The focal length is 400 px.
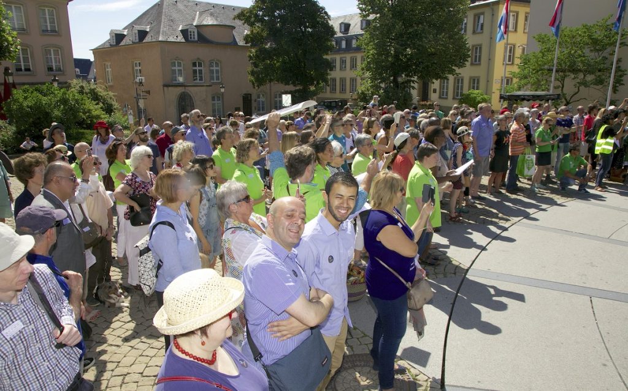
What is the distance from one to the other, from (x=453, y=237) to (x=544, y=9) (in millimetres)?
29228

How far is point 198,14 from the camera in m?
40.0

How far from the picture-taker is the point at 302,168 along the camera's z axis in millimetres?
4266

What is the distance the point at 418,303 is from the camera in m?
3.49

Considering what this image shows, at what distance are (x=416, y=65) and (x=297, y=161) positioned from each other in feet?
93.1

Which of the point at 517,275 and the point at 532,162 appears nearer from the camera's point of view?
the point at 517,275

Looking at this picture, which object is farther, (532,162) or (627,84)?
(627,84)

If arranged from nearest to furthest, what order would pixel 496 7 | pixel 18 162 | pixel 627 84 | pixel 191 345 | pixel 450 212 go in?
pixel 191 345 → pixel 18 162 → pixel 450 212 → pixel 627 84 → pixel 496 7

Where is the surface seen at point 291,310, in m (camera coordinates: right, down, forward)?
(-0.14, 0.68, 2.35)

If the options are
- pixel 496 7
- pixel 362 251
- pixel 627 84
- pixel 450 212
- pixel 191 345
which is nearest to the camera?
pixel 191 345

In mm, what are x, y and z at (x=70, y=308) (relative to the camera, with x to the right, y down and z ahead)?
(-1643, 763, 2695)

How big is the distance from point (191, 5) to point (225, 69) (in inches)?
297

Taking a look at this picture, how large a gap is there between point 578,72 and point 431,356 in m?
28.2

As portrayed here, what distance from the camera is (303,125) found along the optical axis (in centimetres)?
1285

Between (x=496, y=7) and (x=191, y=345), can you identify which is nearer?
(x=191, y=345)

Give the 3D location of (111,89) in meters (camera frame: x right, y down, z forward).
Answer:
(-20.84, -10.94, 41.12)

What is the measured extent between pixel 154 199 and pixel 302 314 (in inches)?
135

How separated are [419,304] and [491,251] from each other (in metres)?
4.00

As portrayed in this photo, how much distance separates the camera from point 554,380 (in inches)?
151

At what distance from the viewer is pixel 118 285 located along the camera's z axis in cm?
550

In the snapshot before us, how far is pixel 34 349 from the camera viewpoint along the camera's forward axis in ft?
7.59

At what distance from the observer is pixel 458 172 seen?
232 inches

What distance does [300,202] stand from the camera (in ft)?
9.09
